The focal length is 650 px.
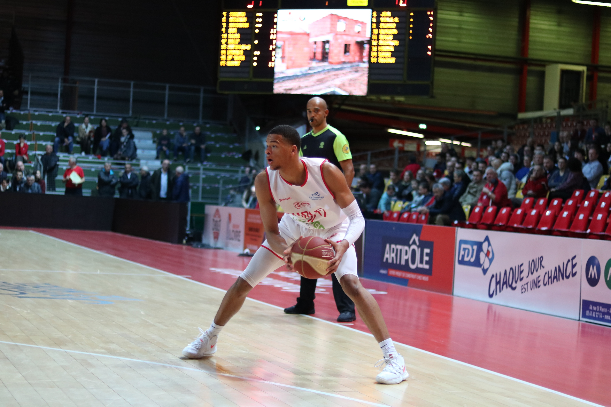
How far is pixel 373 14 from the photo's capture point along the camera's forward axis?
1354cm

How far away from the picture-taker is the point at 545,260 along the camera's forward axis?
867 cm

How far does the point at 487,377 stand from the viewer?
484cm

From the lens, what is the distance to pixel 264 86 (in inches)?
555

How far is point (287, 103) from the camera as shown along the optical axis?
72.7 feet

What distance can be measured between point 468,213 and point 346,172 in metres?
7.05

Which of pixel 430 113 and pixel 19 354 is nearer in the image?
pixel 19 354

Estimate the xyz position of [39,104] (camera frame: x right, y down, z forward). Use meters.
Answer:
(-9.81, -3.64, 24.11)

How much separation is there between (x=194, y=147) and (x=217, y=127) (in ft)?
8.85

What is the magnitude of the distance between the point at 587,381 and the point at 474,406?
1423 mm

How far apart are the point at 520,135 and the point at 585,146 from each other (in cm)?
688

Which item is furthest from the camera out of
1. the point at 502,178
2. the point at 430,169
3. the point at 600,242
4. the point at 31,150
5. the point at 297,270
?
the point at 31,150

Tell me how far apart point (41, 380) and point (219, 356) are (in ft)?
4.51

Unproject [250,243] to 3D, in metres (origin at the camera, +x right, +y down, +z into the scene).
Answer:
(-1.27, 0.92, 15.06)

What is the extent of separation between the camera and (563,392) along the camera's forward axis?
455cm

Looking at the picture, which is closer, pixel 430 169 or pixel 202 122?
pixel 430 169

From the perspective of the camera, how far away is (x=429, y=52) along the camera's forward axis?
13250mm

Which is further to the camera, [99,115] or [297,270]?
[99,115]

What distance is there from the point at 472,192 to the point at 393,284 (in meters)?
3.35

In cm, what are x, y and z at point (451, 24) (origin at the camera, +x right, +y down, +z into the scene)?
(507, -622, 2269)

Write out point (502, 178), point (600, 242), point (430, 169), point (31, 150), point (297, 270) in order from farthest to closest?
point (31, 150)
point (430, 169)
point (502, 178)
point (600, 242)
point (297, 270)

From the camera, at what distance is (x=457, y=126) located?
23.8m

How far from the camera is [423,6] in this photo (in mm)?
13305
